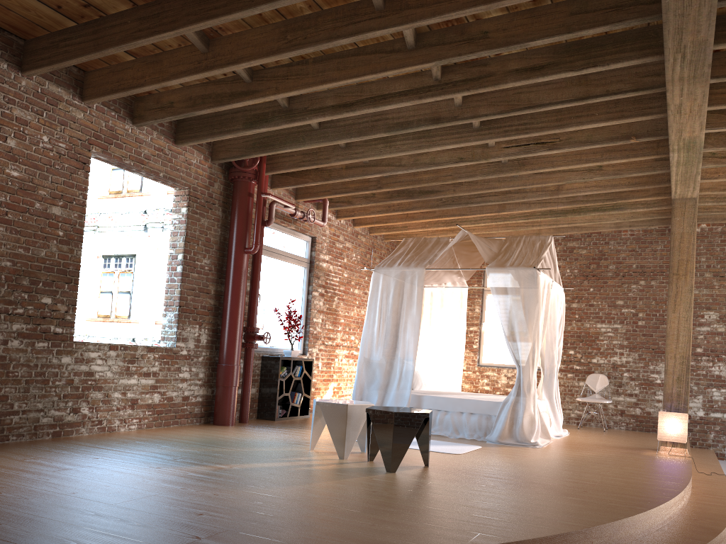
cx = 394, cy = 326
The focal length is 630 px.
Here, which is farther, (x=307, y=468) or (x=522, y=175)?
(x=522, y=175)

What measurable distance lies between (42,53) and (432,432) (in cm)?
555

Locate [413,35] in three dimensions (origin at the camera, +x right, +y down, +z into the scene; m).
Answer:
(0.14, -2.26, 4.87)

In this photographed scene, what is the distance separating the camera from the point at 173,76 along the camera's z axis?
17.4 feet

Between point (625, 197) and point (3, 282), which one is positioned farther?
point (625, 197)

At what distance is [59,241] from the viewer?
18.4 ft

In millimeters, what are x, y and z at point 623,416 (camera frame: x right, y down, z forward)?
(3762, 1488, 10238)

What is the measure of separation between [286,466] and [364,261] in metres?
6.40

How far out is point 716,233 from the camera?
32.4 ft

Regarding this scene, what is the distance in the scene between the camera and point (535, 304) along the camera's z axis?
24.5 feet

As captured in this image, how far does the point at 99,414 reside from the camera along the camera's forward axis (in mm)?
6079

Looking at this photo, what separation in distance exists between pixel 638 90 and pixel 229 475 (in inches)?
182

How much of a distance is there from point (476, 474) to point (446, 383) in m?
4.62

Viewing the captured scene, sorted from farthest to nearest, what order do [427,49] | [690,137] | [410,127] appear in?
[410,127]
[690,137]
[427,49]

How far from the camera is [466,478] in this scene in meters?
4.98

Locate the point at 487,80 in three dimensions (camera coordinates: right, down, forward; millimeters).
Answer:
(792, -2111, 5370)

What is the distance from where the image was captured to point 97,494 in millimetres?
3695

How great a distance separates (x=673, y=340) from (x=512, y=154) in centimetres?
301

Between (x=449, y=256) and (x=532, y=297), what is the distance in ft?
6.52

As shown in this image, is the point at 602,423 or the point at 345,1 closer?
the point at 345,1

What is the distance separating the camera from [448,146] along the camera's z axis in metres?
6.78

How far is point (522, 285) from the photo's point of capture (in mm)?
7536

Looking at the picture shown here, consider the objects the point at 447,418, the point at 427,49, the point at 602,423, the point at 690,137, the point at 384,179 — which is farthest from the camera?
the point at 602,423
